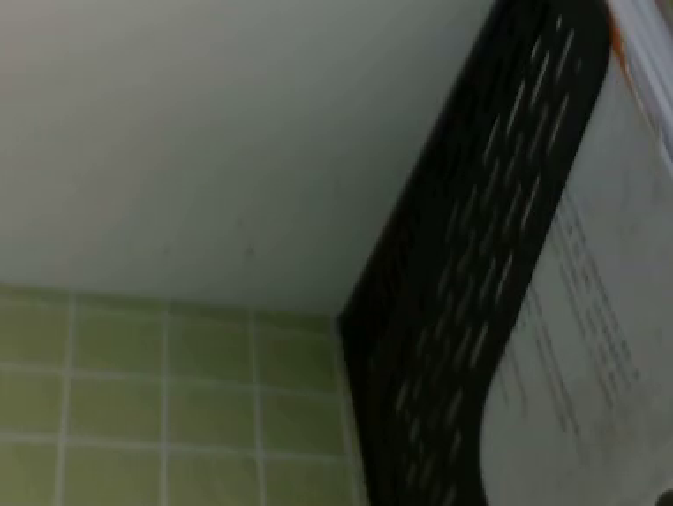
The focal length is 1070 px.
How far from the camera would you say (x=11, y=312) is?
0.563 metres

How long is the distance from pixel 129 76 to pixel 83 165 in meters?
0.057

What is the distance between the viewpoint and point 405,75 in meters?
0.514

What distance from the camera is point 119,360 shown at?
56.3 cm

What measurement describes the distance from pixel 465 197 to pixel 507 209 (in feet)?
0.142

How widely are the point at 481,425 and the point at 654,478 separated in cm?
12.1

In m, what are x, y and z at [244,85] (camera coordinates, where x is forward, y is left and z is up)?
(0.503, 0.043, 0.078)

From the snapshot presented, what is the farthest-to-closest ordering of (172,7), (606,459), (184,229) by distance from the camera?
(184,229)
(172,7)
(606,459)

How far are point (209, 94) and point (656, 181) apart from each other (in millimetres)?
224

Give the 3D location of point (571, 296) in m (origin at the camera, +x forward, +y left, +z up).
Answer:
(0.401, -0.088, -0.016)

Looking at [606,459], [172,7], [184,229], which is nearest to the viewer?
[606,459]

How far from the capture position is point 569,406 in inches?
15.49

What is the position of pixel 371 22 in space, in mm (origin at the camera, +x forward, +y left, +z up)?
(488, -16, 104)

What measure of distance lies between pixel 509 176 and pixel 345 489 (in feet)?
0.632

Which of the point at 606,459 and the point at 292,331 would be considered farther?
the point at 292,331

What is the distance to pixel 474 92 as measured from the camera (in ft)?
1.659

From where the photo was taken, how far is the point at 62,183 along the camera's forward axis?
52.8cm

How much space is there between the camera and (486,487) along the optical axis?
443 millimetres

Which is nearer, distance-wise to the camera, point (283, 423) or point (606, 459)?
point (606, 459)

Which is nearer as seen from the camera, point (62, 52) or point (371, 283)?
point (62, 52)

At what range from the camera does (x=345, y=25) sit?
1.598 ft

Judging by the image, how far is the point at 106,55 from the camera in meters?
0.479

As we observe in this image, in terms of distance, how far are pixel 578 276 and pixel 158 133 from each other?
0.220m
